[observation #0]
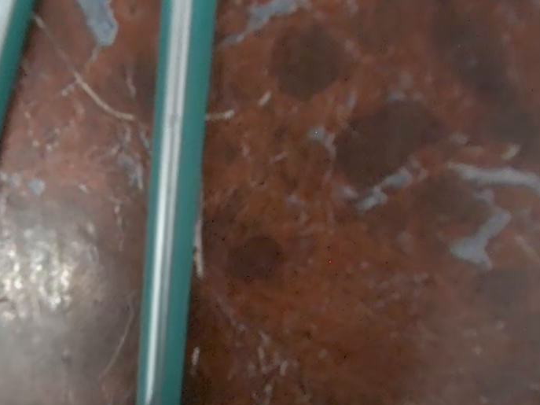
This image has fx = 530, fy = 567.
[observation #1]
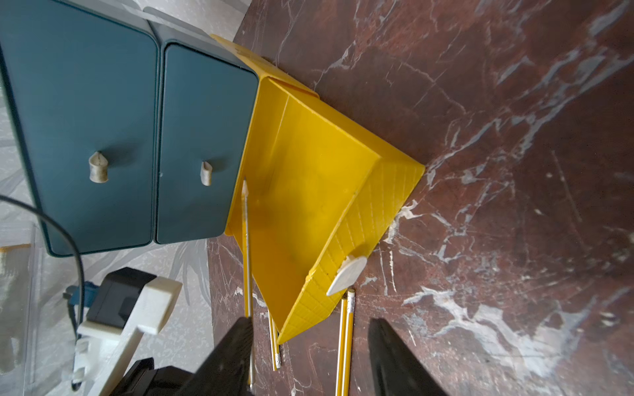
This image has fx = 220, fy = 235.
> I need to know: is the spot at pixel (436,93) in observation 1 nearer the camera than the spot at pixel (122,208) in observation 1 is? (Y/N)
Y
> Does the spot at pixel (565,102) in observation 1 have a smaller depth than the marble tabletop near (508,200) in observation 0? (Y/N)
N
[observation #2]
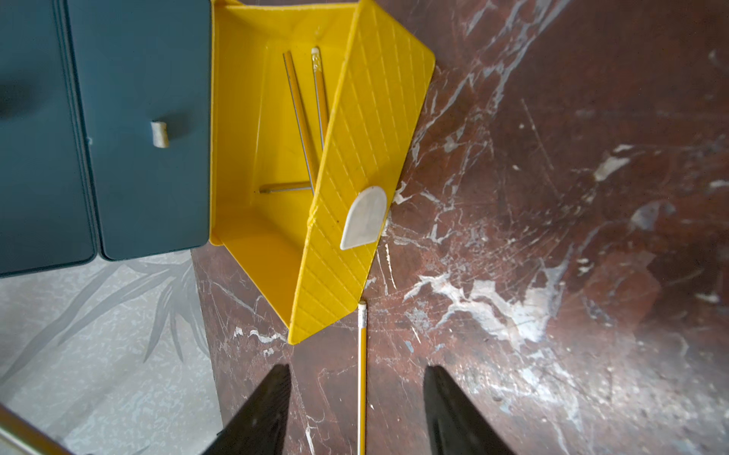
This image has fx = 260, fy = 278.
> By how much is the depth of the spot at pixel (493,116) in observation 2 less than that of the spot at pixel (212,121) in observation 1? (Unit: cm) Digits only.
6.2
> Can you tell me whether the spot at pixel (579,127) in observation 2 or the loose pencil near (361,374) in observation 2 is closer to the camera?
spot at pixel (579,127) in observation 2
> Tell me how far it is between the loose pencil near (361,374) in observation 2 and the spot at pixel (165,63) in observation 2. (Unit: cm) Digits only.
26.5
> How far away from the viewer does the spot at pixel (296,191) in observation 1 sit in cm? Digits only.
28.5
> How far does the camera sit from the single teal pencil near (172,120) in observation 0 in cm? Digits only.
7.6
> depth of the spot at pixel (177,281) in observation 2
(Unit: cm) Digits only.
63.3
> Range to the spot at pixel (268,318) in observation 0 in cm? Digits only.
8.8
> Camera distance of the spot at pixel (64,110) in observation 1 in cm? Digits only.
14.9
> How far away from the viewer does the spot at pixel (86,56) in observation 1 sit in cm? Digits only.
14.1
